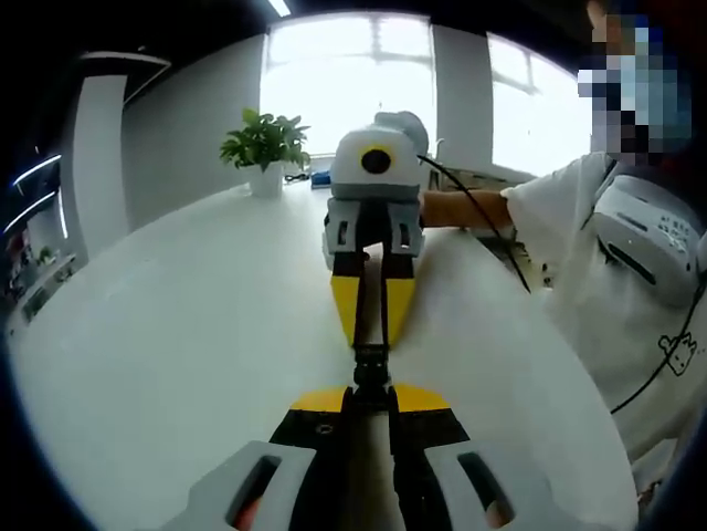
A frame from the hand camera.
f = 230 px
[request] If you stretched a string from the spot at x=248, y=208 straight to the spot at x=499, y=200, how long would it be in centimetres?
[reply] approximately 64.4 cm
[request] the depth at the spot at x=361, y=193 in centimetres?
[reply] approximately 20.3 cm
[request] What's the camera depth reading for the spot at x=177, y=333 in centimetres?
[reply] approximately 16.8 cm
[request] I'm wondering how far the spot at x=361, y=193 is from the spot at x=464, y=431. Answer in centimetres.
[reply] approximately 19.5 cm
